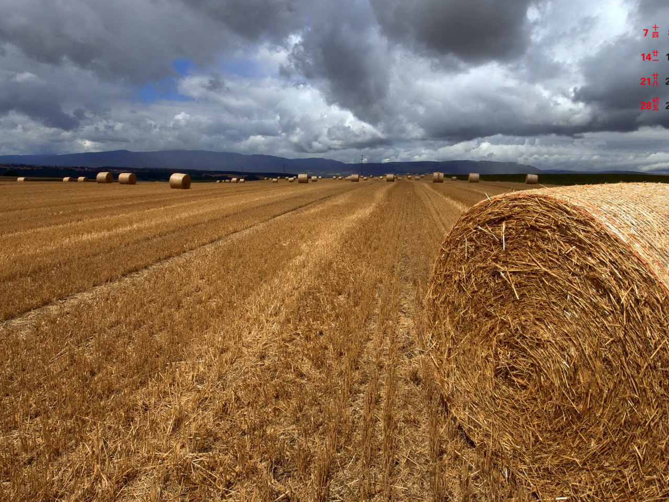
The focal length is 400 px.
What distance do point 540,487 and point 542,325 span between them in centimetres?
129

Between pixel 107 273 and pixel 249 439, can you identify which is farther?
pixel 107 273

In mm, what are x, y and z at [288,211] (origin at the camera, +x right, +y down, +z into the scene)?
(-2471, -2190, 21704)

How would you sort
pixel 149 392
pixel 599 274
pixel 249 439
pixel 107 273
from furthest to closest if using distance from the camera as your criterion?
pixel 107 273, pixel 149 392, pixel 249 439, pixel 599 274

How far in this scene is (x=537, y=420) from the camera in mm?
3470

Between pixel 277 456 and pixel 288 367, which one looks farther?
pixel 288 367

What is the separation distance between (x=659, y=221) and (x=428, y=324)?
235 cm

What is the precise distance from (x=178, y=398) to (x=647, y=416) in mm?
4076

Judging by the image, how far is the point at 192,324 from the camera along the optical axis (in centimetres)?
618

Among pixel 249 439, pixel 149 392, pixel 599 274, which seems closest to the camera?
pixel 599 274

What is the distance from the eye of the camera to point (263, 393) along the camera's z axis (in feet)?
14.3

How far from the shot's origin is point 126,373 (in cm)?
474

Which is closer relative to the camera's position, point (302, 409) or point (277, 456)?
point (277, 456)

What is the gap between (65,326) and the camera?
6.08 metres

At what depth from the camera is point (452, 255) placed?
14.1 feet

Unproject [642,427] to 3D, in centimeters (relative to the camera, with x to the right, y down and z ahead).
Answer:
(215, 123, 278)

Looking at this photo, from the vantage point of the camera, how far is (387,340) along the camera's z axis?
19.0 feet

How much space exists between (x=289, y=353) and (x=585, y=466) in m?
3.38

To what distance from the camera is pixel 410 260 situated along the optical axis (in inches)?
416

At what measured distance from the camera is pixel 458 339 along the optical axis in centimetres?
423

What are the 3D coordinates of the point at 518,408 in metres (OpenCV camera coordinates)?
(1.67, 1.42, 3.64)

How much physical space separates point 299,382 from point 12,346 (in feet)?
12.9

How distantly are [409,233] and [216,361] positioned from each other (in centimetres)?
1071
